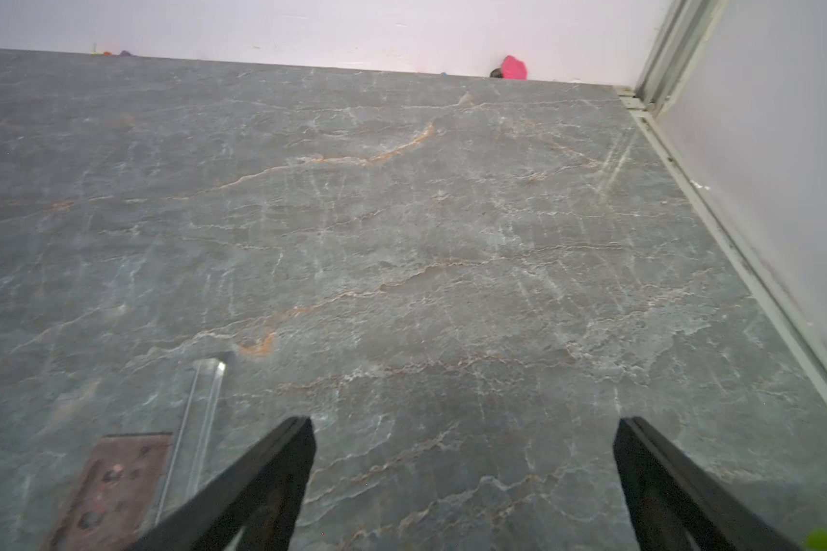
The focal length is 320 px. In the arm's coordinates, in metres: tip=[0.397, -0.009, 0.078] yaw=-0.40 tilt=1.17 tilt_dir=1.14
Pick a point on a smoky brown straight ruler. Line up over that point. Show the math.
Smoky brown straight ruler: at (118, 473)
Where the gripper would land: (451, 479)
Offset right in the picture ≈ -0.143 m
Offset up in the picture ≈ -0.002 m
Picture right, in the arm's axes = (cos(yaw), sin(yaw)) = (cos(-0.40), sin(-0.40)) = (0.921, -0.389)
Picture up, in the arm's axes = (-sin(yaw), cos(yaw)) = (0.389, 0.921)
Move = offset right · picture right + offset up · picture up = -0.143 · (0.921, -0.389) + (-0.002) · (0.389, 0.921) = (-0.132, 0.054) m
Target = tip + move = (0.397, -0.009) + (-0.132, 0.054) = (0.265, 0.045) m
Distance to move = √((-0.132)² + 0.054²) = 0.143 m
Lined up before the move (within 0.02 m)? 0.143 ≥ 0.02, so no
